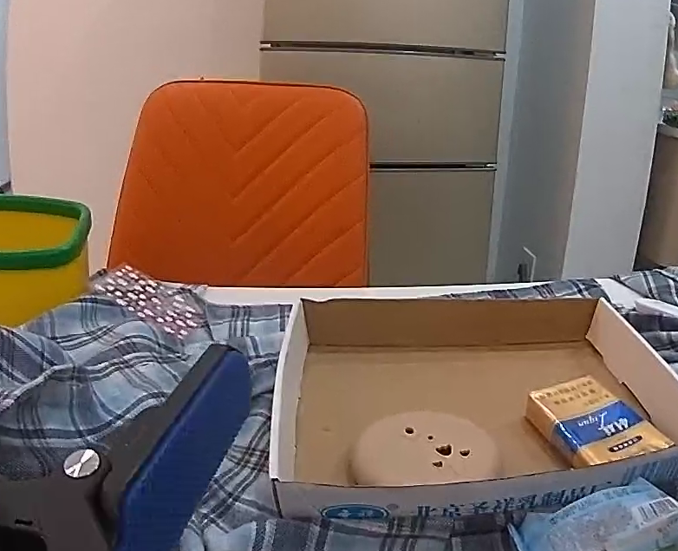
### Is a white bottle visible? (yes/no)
No

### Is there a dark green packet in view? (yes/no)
No

